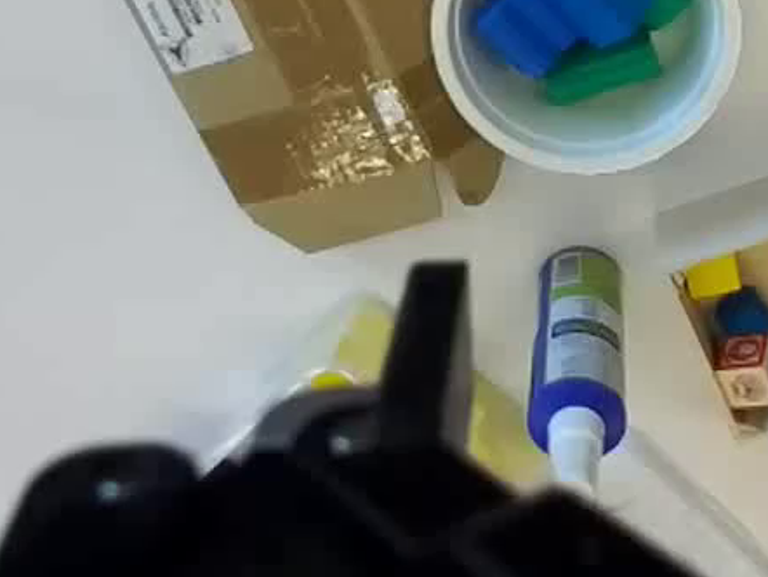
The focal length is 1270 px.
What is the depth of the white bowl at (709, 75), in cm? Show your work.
Real span ≈ 15.6 cm
Opposite edges: (431, 28), (741, 28)
Span in pixels = 741 − 431 = 310 px
Depth = focal length × real span / span in pixels = 1270 × 15.6 / 310 = 63.9 cm
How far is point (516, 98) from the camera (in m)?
0.679
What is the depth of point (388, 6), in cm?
64.4
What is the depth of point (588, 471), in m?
0.641
